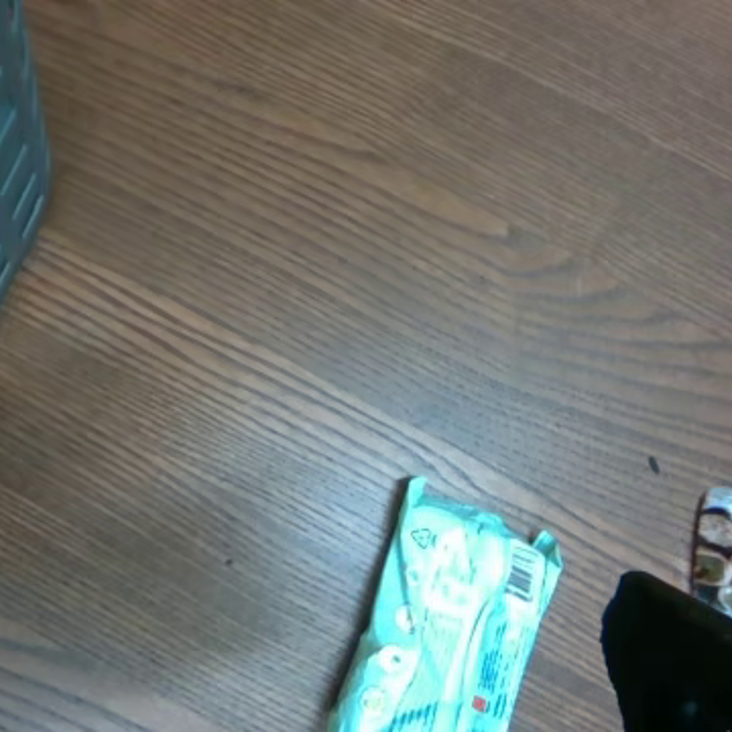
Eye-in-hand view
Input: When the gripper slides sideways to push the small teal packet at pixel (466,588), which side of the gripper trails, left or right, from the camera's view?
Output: Left
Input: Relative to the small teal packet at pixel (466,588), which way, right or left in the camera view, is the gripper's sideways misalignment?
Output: Left
